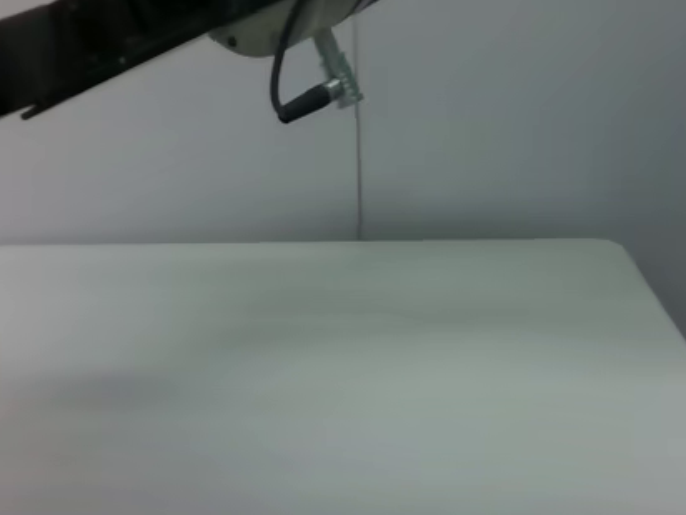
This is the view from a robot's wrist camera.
Question: For this image, determine the depth of pixel [541, 129]. [cm]
Answer: 78.2 centimeters

Question: Camera-to-pixel [460, 285] range (cm)?
Answer: 66.1 centimeters

Question: Pick the farther one: pixel [248, 507] or pixel [507, 124].
Answer: pixel [507, 124]

Question: Pixel [541, 129] from pixel [248, 507], distance (cm)?
Answer: 48.4 centimeters

Question: Please tell me whether pixel [49, 487] or pixel [323, 280] is farther from the camera.
Answer: pixel [323, 280]

Question: What depth would a depth sensor at the camera report for pixel [512, 504] (cm)?
Answer: 37.6 centimeters

Question: Find the real distance, not the image one, between pixel [512, 504] and pixel [460, 285]. [cm]
Answer: 29.4 centimeters

